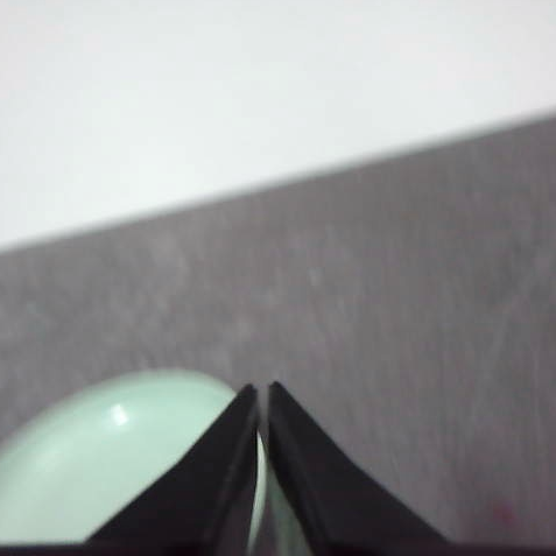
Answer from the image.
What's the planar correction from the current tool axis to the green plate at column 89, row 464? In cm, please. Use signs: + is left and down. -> 11.5, 17.5
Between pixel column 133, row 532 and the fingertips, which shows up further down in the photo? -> pixel column 133, row 532
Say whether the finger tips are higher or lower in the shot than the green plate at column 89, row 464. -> higher
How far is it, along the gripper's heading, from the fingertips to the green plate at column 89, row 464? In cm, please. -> 18.0
